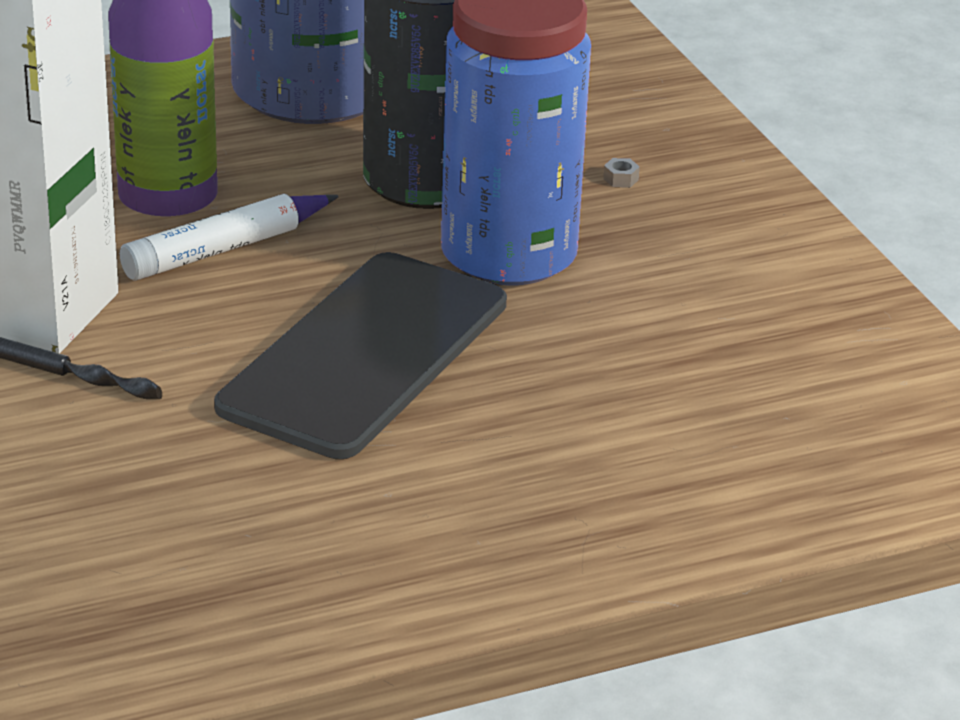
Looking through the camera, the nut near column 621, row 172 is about 50.7 inches away.
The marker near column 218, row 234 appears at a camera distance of 47.7 inches.
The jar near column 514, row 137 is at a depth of 45.5 inches.
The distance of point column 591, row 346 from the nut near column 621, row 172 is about 6.0 inches.
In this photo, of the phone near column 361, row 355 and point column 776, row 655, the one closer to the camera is the phone near column 361, row 355.
